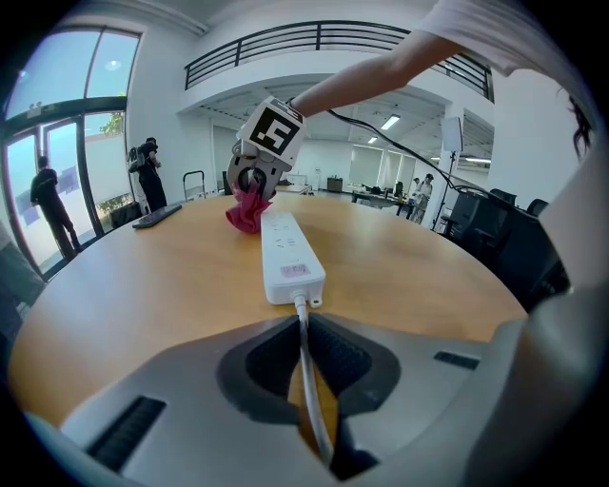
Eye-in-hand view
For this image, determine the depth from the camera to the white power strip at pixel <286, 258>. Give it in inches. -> 5.9 inches
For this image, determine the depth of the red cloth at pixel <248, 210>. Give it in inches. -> 9.4 inches
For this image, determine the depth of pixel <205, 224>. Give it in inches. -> 10.8 inches
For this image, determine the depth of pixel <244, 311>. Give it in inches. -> 4.7 inches
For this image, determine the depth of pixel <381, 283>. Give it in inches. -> 6.6 inches
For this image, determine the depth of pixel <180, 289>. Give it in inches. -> 5.0 inches
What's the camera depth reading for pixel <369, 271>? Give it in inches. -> 7.5 inches
